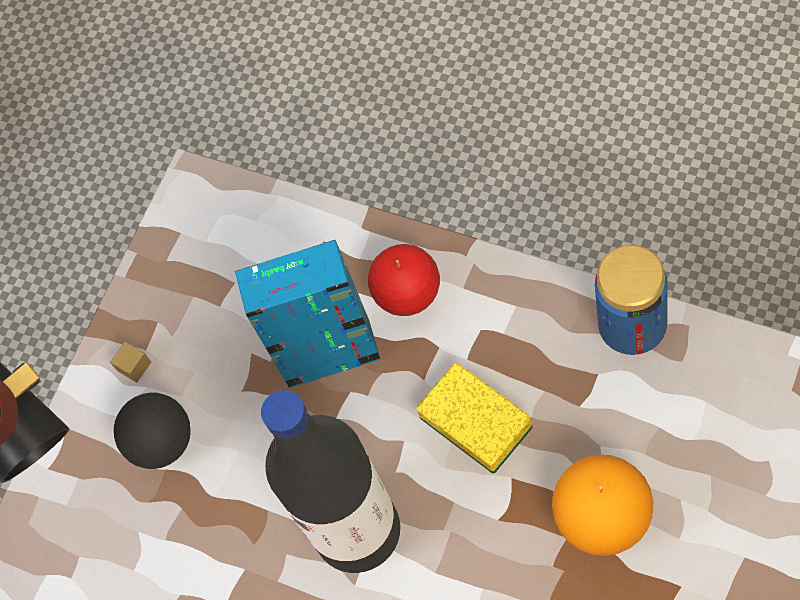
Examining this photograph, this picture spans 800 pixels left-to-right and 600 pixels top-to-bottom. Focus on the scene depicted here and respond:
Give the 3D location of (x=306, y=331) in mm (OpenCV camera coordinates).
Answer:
(-78, 26, 1348)

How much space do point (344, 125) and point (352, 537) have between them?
3.930 feet

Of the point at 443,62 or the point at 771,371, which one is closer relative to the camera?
the point at 771,371

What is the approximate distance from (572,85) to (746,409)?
1064mm

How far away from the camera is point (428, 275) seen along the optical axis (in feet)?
4.638

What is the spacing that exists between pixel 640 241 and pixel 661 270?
931mm

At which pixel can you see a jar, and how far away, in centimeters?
[631,299], 131.2 centimeters

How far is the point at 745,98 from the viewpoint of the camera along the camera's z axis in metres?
2.305

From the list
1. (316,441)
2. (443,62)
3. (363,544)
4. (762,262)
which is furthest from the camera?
(443,62)

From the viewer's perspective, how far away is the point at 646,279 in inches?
51.84

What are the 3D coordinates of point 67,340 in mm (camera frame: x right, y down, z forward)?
(-476, 58, 2308)

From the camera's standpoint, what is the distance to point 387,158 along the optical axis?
7.715ft

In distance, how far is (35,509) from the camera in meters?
1.432

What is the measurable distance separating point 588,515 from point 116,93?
1.408 m

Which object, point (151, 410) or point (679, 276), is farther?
point (679, 276)

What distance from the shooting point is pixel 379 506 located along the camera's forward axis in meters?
1.279

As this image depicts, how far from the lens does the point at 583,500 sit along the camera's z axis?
1286 mm

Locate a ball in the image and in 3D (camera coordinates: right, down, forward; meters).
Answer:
[152, 430], at (-0.211, 0.112, 1.377)

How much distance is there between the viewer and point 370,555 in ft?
4.370
